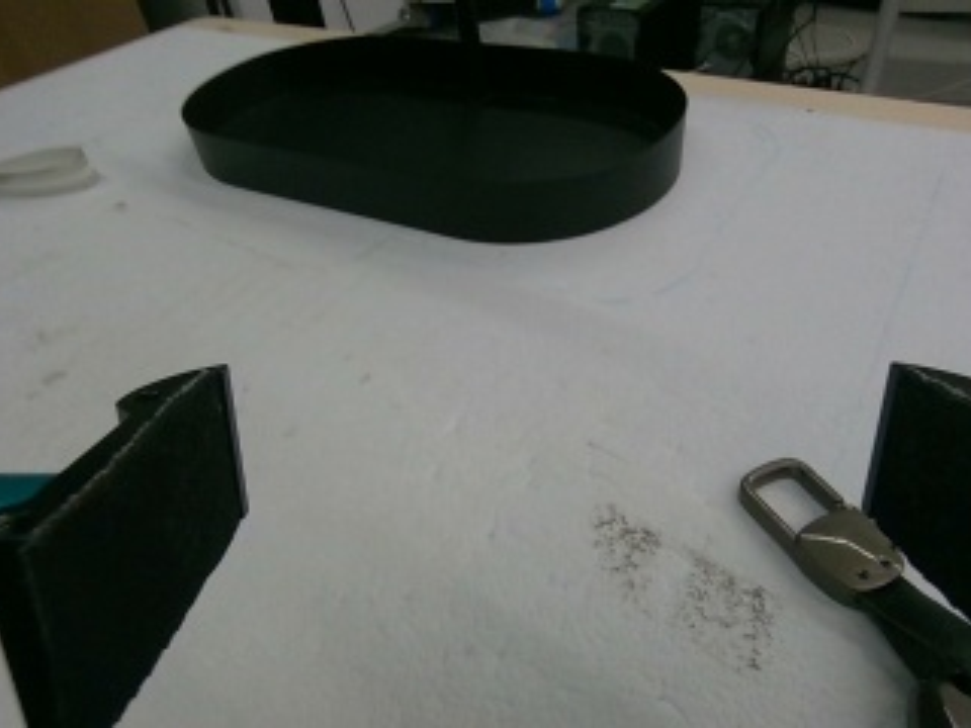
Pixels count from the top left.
- length the metal clip near (845, 553) please
- 4.1 cm
- I need to know which is nearer the camera, the metal clip near (845, 553) or the black oval tray near (480, 144).
- the metal clip
